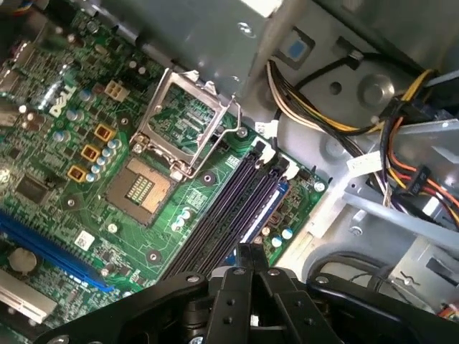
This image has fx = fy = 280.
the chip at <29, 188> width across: 1.5 cm.
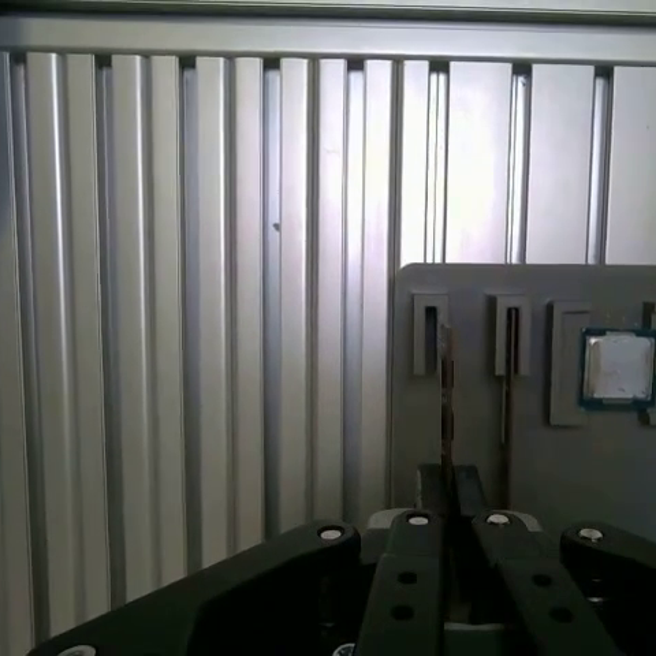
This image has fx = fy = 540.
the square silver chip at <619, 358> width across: 3.2 cm.
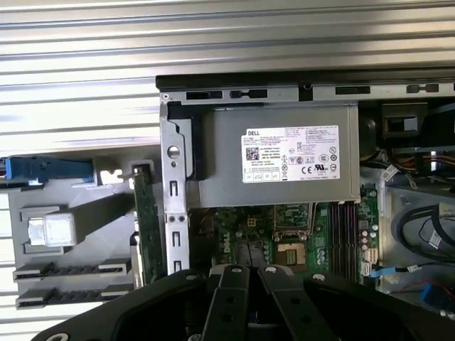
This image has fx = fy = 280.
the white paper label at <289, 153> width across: 4.3 cm.
